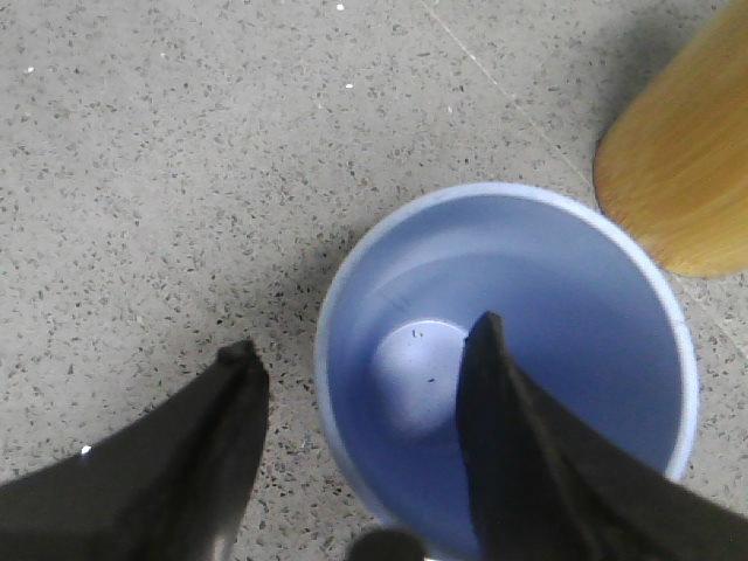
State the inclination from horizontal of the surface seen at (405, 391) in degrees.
3 deg
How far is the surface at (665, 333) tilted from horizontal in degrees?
74 deg
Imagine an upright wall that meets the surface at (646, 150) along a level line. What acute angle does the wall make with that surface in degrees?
2 deg
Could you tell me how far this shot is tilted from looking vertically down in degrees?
13 deg
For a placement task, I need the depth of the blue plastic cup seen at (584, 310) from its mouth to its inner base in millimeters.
105 millimetres
